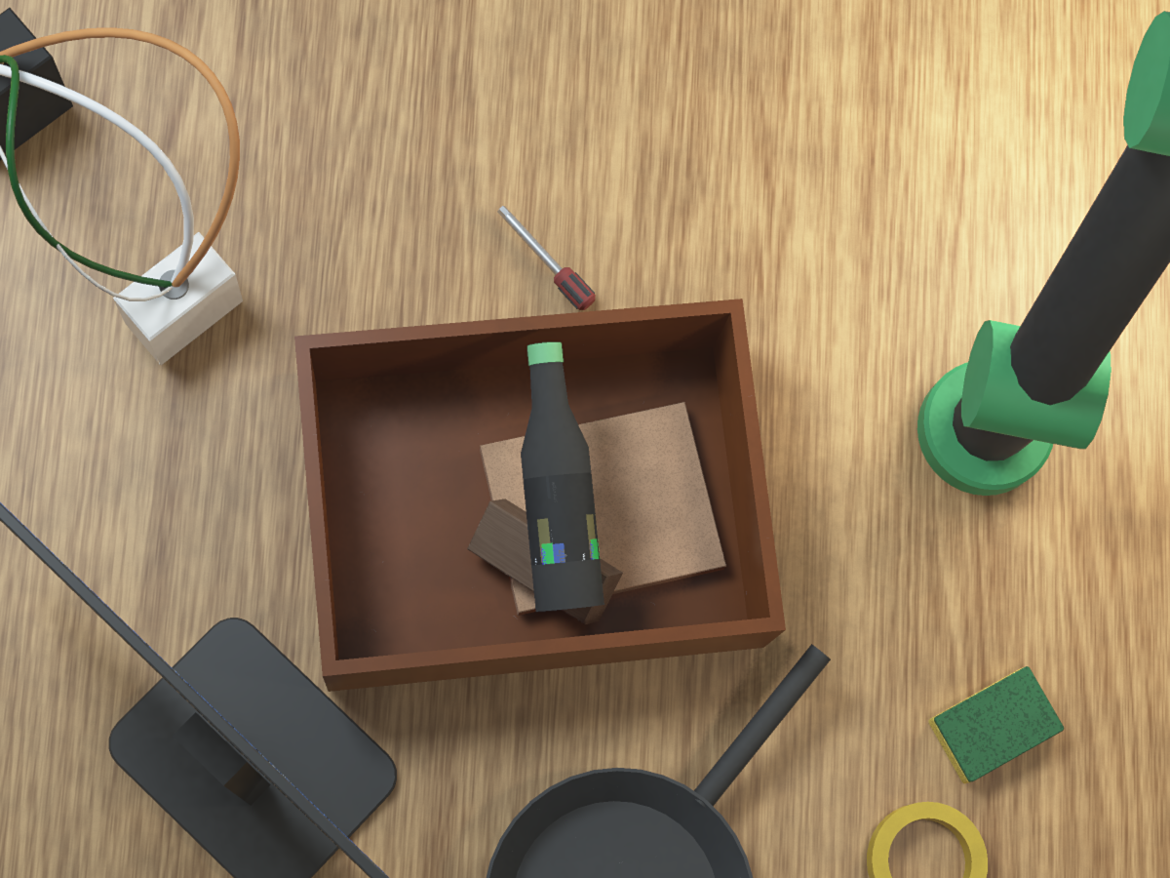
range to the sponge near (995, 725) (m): 1.91
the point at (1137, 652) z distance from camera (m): 1.97
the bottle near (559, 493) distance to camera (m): 1.81
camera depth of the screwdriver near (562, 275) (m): 1.98
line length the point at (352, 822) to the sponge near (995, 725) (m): 0.59
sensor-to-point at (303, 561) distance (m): 1.92
